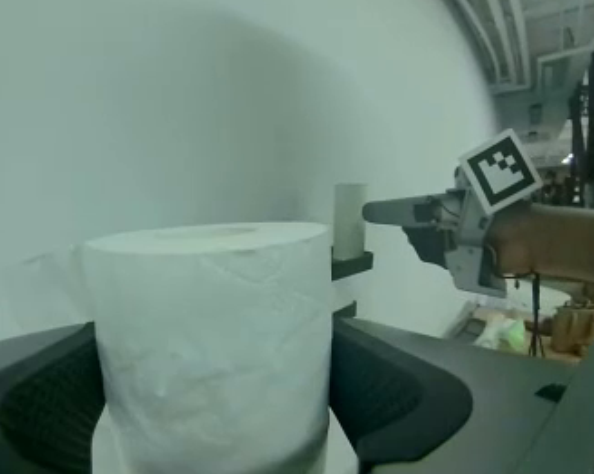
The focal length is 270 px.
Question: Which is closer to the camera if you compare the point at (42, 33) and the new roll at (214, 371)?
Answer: The new roll at (214, 371), I think.

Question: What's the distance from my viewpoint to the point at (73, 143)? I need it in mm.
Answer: Around 177 millimetres.

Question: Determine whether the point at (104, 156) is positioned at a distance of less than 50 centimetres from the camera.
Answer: yes

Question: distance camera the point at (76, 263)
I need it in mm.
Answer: Maybe 193 millimetres.

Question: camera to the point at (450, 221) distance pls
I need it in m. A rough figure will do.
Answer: Around 0.29 metres.

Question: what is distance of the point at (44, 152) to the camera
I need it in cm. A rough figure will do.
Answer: The point at (44, 152) sits about 16 centimetres away.

